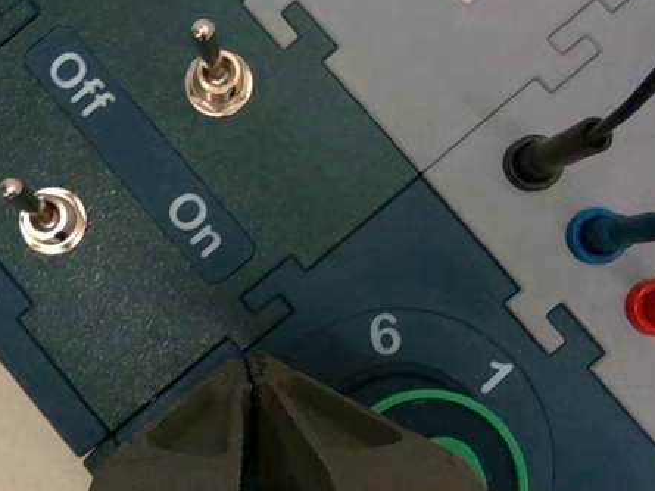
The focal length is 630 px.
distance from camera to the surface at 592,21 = 17.0 cm
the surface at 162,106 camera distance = 15.2 cm
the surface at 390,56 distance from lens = 16.2 cm
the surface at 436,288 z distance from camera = 15.9 cm
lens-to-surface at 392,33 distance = 16.2 cm
